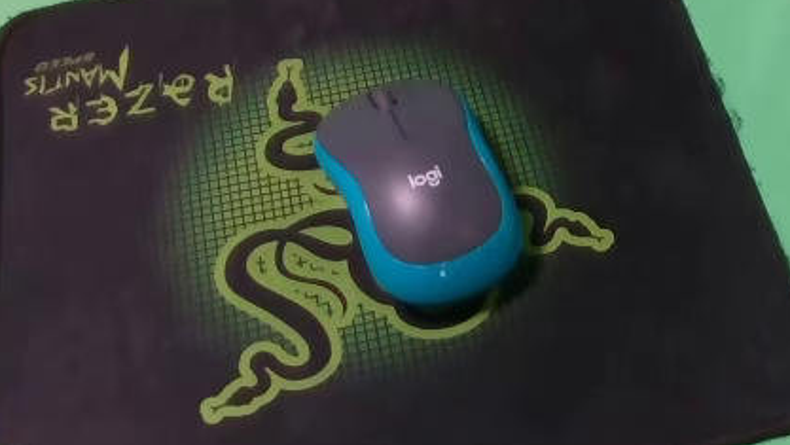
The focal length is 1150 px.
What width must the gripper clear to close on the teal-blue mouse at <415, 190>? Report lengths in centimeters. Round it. Around 5 centimeters
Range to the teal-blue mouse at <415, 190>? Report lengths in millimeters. Around 362 millimeters
